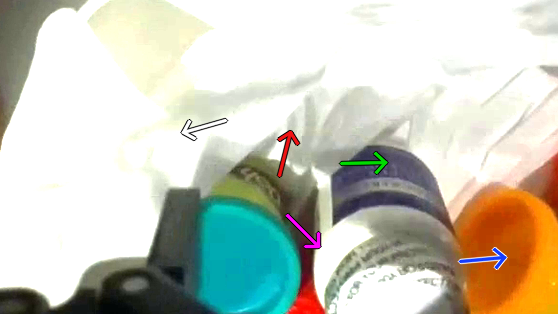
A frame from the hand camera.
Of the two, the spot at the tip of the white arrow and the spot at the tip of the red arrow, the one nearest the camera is the spot at the tip of the white arrow.
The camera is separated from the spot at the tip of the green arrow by 24.4 centimeters.
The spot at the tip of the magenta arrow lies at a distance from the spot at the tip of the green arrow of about 4.2 centimeters.
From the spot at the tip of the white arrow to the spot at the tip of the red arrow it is 6.8 centimeters.
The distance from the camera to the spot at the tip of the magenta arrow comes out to 22.1 centimeters.
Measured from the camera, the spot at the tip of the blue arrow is 24.4 centimeters away.
